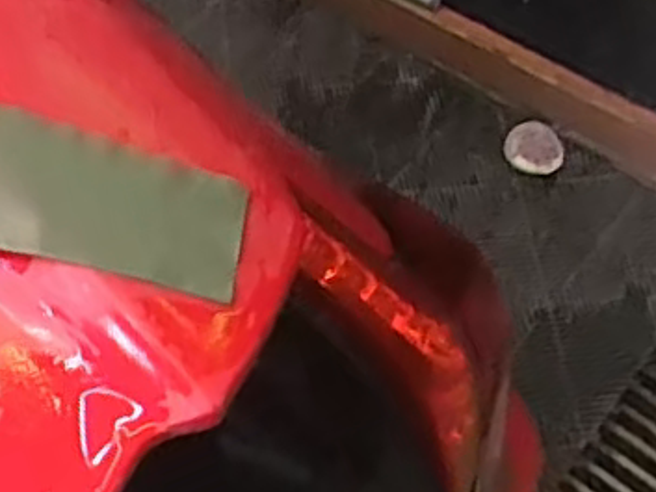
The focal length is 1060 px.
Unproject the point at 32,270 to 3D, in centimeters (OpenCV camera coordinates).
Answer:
(-11.1, 0.9, 39.3)

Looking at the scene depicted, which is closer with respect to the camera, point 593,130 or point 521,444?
point 521,444

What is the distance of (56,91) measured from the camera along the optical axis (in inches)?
17.76

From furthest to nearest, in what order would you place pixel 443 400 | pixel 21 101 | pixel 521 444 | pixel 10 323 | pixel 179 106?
pixel 521 444 → pixel 443 400 → pixel 179 106 → pixel 21 101 → pixel 10 323

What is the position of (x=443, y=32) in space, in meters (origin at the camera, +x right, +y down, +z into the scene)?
(0.258, -0.481, 2.405)

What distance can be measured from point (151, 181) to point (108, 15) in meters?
0.132

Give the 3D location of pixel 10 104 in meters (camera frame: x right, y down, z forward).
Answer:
(-0.133, -0.059, 0.436)

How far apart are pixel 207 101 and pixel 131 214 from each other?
10.2 cm

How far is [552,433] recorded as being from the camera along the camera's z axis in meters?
2.037

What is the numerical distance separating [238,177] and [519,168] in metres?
1.912

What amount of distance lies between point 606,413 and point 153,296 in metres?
1.783

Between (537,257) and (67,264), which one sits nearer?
(67,264)

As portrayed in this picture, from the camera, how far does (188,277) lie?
0.409 metres

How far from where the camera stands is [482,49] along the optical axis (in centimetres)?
236.7

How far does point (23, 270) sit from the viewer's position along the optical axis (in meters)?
0.393

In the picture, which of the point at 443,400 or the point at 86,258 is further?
the point at 443,400

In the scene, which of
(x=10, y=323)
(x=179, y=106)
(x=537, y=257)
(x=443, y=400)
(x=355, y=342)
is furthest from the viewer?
(x=537, y=257)

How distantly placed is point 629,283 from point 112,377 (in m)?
1.907

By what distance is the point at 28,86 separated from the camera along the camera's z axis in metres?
0.448

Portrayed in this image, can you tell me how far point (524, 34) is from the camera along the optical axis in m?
2.304

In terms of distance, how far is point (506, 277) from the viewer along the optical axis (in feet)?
7.257

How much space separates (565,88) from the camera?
90.85 inches

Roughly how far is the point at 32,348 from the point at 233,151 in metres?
0.140
